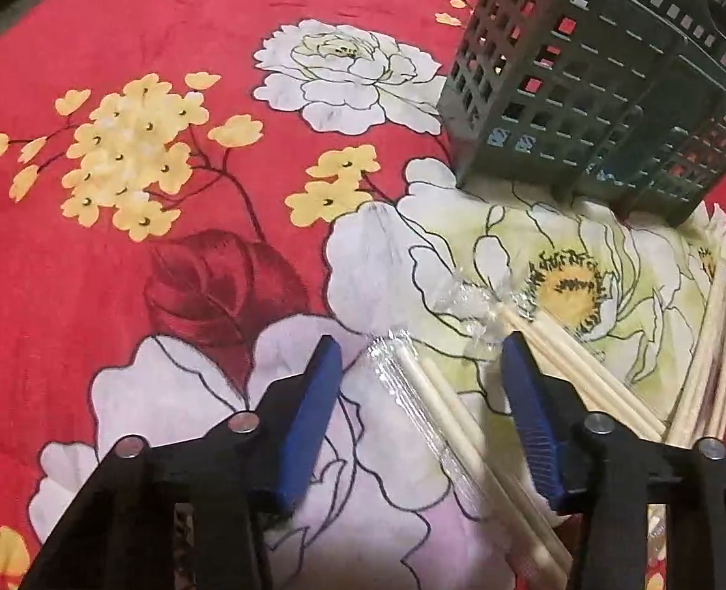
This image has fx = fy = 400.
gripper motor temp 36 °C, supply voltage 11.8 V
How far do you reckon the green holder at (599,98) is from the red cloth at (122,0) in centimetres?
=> 31.0 centimeters
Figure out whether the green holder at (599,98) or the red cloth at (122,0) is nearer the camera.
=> The green holder
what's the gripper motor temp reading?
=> 36 °C
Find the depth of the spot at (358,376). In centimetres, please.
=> 11.6 centimeters
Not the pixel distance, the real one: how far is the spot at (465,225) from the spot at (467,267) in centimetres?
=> 2.0 centimeters
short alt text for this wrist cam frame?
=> Gripper over wrapped chopsticks on floral cloth
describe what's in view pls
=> Two blue-padded black gripper jaws reach over plastic-wrapped wooden sticks on a red flowered cloth, with a dark perforated basket at the top right.
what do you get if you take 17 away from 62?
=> Taking 17 away from 62 leaves 45.
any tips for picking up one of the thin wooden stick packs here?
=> Grip it across its width near the middle and close gently, since the clear plastic wrap may slip.
